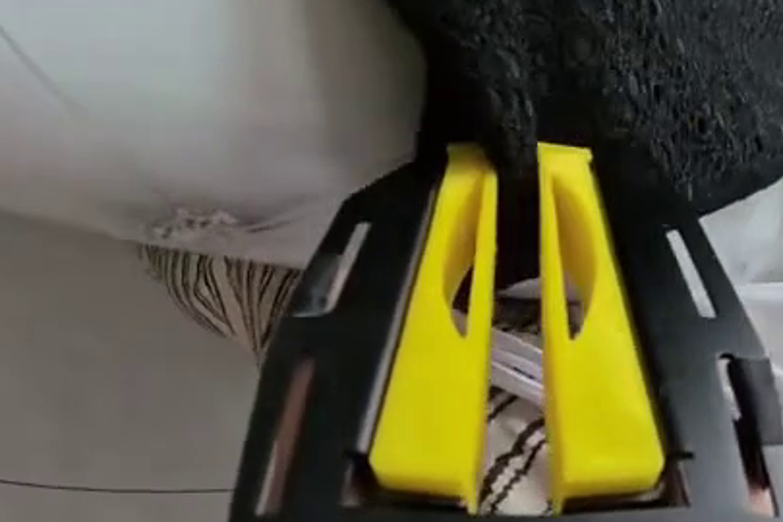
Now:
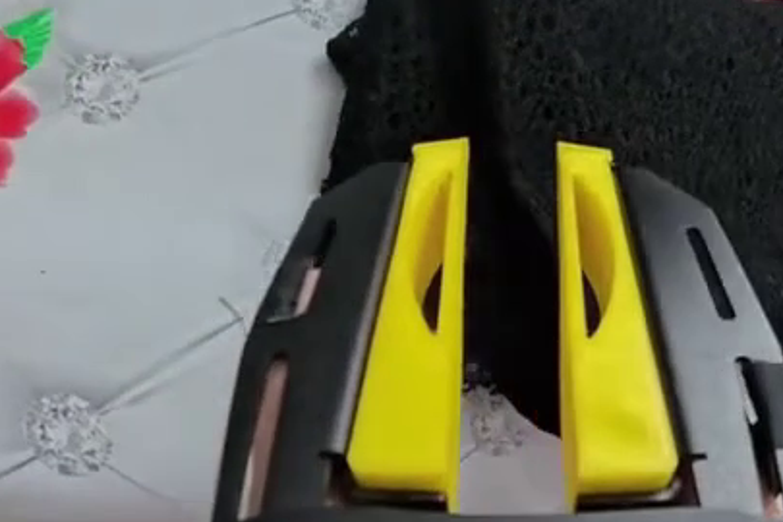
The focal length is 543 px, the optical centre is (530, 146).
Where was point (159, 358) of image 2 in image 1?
out of view
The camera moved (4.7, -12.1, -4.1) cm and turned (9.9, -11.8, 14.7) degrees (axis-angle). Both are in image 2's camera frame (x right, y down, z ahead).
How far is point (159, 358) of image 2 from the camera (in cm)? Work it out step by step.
In image 1: out of view, so can't triangulate
Estimated depth ~ 18.7 cm
